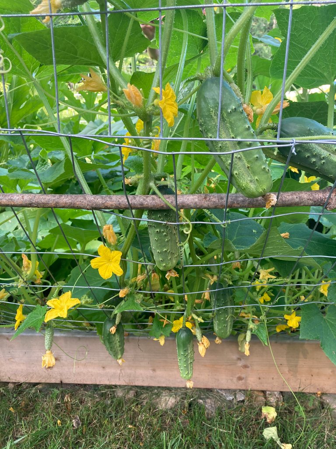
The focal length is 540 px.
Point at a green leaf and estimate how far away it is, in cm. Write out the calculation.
Pixel: (82, 42)
Edge pixels: (15, 40), (145, 38)
Apparent size = sqrt((145 - 15)**2 + (40 - 38)**2) = 130 px
True size ~ 12.8 cm
Distance = focal length * true size / apparent size = 540 * 12.8 / 130 = 53.2 cm
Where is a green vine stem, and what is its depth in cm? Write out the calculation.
Pixel: (103, 46)
Edge pixels: (82, 5), (124, 88)
Apparent size = sqrt((124 - 82)**2 + (88 - 5)**2) = 93 px
True size ~ 9.0 cm
Distance = focal length * true size / apparent size = 540 * 9.0 / 93 = 52.3 cm
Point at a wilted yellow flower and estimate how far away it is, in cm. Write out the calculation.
Pixel: (168, 104)
Edge pixels: (166, 84), (172, 126)
Apparent size = sqrt((172 - 166)**2 + (126 - 84)**2) = 42 px
True size ~ 3.8 cm
Distance = focal length * true size / apparent size = 540 * 3.8 / 42 = 48.9 cm
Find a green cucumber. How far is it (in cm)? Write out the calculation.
Pixel: (232, 129)
Edge pixels: (205, 80), (259, 196)
Apparent size = sqrt((259 - 205)**2 + (196 - 80)**2) = 128 px
True size ~ 11.9 cm
Distance = focal length * true size / apparent size = 540 * 11.9 / 128 = 50.2 cm
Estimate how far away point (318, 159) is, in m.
0.534
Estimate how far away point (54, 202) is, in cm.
56.0
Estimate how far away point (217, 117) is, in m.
0.507
